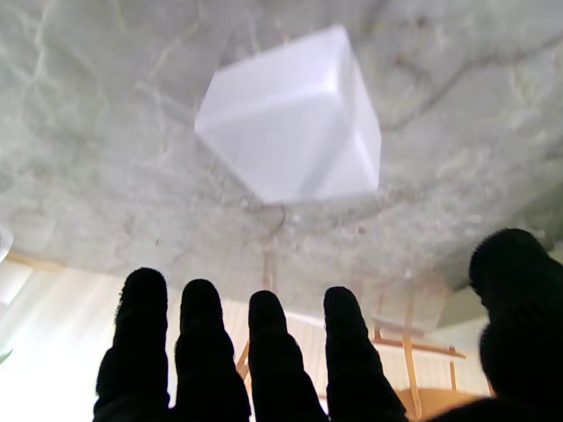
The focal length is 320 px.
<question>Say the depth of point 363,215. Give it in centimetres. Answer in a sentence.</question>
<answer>The distance from the camera to point 363,215 is 20.7 centimetres.</answer>
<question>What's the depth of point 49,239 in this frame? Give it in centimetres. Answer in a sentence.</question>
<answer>The range from the camera to point 49,239 is 40.1 centimetres.</answer>
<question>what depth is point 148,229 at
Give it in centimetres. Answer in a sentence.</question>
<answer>From the viewpoint of this photo, point 148,229 is 30.4 centimetres away.</answer>
